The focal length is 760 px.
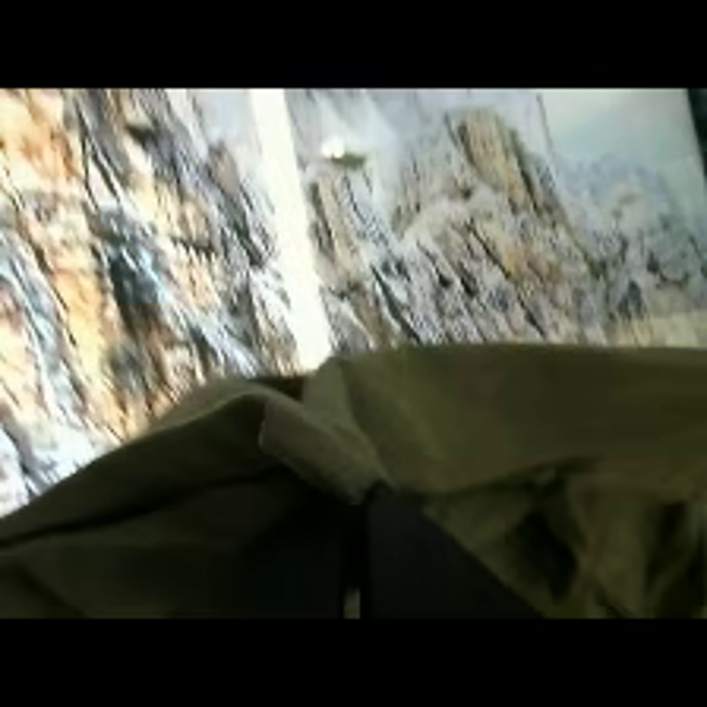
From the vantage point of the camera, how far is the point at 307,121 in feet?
1.467

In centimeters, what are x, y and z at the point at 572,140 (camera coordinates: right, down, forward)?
(22.8, -21.2, 71.1)

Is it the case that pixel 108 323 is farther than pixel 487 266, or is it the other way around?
pixel 487 266

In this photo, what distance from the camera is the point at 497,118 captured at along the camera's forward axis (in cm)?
61.4

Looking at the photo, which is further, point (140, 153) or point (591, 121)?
point (591, 121)

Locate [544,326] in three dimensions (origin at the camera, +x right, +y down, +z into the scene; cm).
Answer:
(17.0, -3.1, 60.2)

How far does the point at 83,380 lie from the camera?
0.308 m

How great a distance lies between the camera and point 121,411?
31.6 cm

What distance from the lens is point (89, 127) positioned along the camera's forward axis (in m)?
0.337

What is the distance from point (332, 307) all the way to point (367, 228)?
0.071 m

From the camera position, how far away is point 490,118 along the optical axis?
1.994 ft

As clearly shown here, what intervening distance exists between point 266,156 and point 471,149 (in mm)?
224

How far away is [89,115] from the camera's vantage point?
0.339 m

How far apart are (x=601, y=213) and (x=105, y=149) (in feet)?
1.722

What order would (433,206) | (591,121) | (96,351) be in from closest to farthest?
(96,351) < (433,206) < (591,121)

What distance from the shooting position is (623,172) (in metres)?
0.779

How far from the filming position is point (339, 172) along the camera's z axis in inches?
18.15

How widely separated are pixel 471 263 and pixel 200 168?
24.0 cm

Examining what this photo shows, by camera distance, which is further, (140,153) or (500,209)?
(500,209)

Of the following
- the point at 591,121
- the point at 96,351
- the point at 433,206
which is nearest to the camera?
the point at 96,351

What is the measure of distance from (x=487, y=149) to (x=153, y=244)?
0.338m

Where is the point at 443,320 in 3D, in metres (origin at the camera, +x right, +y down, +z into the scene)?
(0.076, -0.030, 0.505)

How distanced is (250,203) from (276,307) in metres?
0.056
